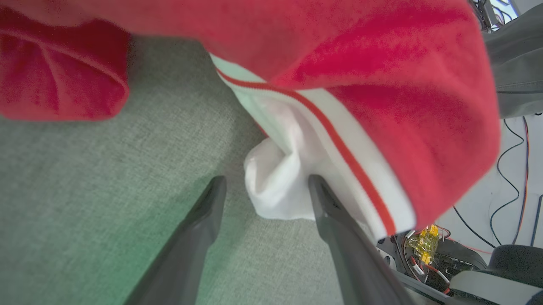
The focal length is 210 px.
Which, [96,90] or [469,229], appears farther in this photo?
[469,229]

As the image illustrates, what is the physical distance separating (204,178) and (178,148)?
21 mm

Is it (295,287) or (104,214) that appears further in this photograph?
(295,287)

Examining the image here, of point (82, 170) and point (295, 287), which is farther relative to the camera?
point (295, 287)

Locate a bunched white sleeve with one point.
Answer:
(275, 186)

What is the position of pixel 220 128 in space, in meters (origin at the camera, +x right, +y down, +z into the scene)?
(-0.028, -0.011, 0.119)

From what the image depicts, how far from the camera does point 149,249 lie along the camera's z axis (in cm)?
10.2

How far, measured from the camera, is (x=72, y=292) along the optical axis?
3.46 inches

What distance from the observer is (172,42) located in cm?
10.9

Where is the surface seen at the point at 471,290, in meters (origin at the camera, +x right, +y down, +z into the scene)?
(0.241, 0.172, 0.232)

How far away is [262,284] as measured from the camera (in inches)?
5.12

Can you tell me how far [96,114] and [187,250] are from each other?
79 millimetres

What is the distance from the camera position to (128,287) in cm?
9.7

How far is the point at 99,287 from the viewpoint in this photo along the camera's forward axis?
3.64 inches

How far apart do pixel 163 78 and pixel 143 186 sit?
5.6 centimetres

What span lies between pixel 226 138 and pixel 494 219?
4.622 feet

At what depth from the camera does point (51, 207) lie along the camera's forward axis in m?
0.09

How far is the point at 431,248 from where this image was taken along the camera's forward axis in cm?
52.4
